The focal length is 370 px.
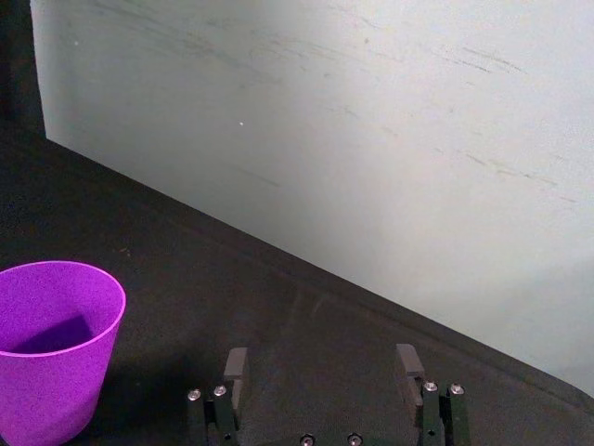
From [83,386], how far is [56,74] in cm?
85.9

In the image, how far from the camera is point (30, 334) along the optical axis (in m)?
0.211

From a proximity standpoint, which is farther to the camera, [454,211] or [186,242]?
[454,211]

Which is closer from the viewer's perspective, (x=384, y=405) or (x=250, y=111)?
(x=384, y=405)

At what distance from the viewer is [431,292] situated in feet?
2.321

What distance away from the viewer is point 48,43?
78.0 cm

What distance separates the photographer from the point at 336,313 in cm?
36.5

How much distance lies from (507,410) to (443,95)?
45.0cm

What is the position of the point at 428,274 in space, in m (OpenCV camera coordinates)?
(0.251, 0.097, 0.695)

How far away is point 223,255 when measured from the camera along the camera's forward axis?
1.270 feet

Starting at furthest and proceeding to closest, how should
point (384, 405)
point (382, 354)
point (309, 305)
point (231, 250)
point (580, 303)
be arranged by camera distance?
point (580, 303) → point (231, 250) → point (309, 305) → point (382, 354) → point (384, 405)

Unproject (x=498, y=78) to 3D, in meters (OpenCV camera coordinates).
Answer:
(0.303, -0.217, 0.541)

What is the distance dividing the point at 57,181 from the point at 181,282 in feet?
0.659

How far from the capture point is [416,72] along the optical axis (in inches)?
22.68

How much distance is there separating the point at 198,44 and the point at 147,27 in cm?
11.4

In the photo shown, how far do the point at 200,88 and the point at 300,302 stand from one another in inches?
20.28

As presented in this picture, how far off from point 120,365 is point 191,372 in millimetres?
51

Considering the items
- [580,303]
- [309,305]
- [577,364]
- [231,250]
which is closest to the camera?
[309,305]

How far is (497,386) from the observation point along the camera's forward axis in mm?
340

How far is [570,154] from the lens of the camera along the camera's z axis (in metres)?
0.547

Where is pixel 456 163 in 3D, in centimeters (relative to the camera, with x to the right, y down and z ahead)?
(26.6, -9.9, 60.6)

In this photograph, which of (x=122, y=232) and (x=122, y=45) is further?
(x=122, y=45)

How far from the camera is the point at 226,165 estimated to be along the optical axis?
2.443 ft
